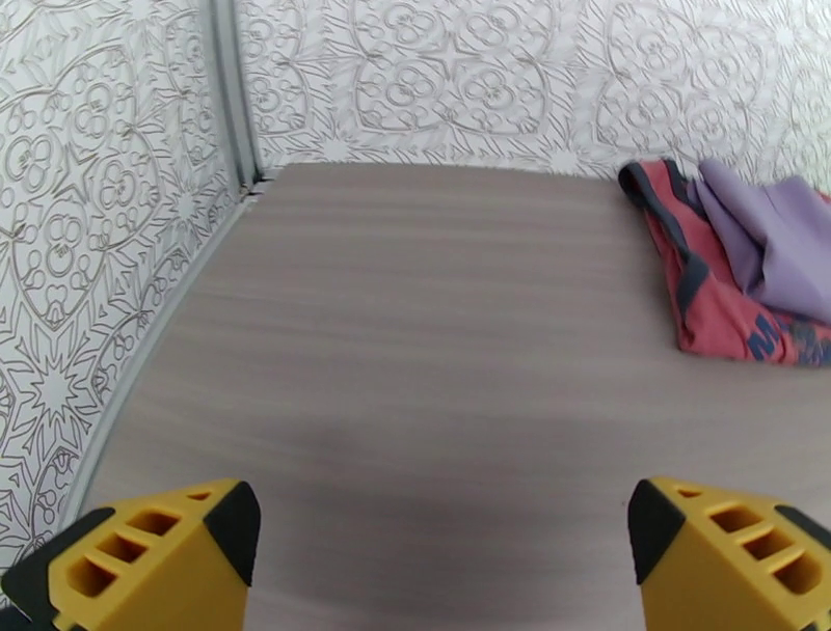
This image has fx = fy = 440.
**Is the lavender cloth near <772, 228> still farther away than 10 inches along the line the tool tip is pointing?**
no

**To line the tool tip up with the lavender cloth near <772, 228>, do you move up or down in the image?**
Up, in the image.

**Lateral offset direction of the lavender cloth near <772, 228> relative to the TCP: left or right?**
The lavender cloth near <772, 228>? right.

